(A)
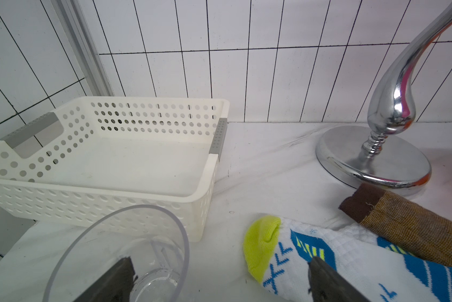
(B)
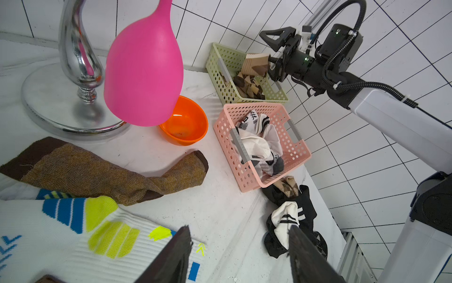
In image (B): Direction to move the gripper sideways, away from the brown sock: right.
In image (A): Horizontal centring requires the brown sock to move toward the left.
